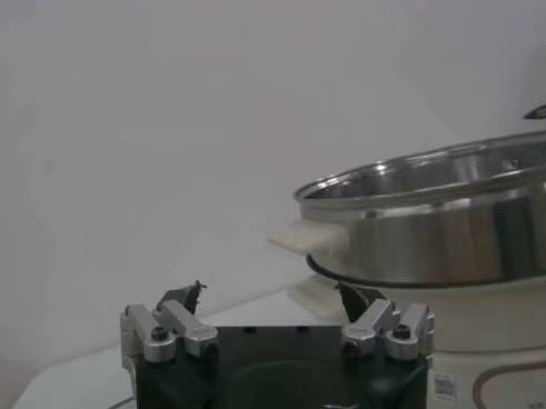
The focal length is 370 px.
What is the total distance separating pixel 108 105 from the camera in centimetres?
60.6

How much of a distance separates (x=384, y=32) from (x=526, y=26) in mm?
350

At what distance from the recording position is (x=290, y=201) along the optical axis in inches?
28.36

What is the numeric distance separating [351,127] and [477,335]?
1.742 feet

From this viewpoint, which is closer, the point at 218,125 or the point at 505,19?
the point at 218,125

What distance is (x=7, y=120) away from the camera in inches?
22.15

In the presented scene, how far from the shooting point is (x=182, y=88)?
0.64 metres

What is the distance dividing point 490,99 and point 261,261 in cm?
61.4

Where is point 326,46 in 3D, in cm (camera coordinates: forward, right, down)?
(70.9, 10.1, -30.4)

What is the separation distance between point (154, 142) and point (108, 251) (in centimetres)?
20.9

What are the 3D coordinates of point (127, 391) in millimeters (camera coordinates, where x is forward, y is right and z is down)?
(492, -203, 260)

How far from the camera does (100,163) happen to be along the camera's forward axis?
0.61 metres

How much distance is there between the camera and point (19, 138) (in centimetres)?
57.1

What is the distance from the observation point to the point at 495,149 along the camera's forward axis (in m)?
0.45

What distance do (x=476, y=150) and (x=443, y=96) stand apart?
37.9 cm

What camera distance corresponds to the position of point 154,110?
62.9 centimetres

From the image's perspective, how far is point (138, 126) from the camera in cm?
62.4

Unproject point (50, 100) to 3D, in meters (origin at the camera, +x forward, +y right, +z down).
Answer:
(0.579, -0.368, -0.172)

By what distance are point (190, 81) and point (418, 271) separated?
52.2 cm

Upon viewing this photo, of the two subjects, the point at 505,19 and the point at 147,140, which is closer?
the point at 147,140
